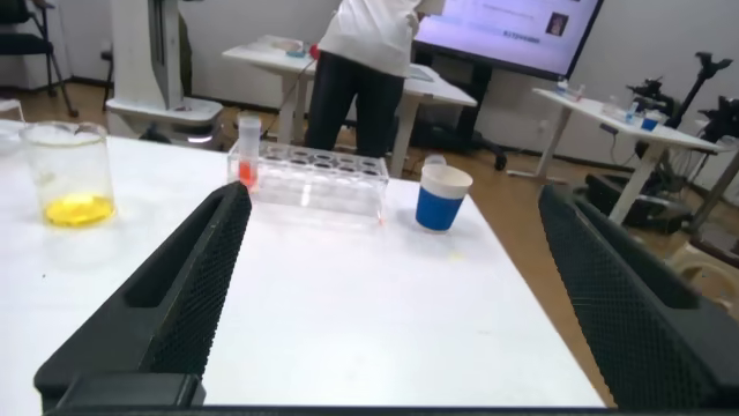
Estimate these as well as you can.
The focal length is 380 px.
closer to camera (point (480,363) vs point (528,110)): point (480,363)
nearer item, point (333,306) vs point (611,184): point (333,306)
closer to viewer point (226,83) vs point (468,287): point (468,287)
